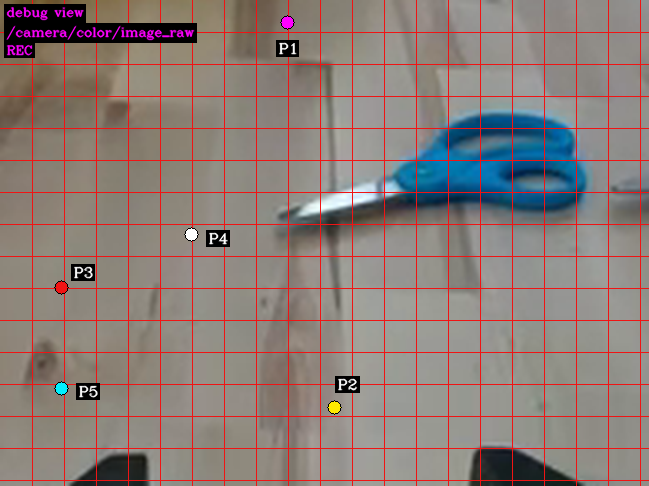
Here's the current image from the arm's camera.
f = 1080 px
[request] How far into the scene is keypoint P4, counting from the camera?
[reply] 0.356 meters
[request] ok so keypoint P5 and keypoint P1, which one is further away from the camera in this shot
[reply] keypoint P1
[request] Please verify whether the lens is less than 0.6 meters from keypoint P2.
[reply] yes
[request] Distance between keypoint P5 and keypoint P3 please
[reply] 0.046 meters
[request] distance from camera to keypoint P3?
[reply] 0.328 meters
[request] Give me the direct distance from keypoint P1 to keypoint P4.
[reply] 0.174 meters
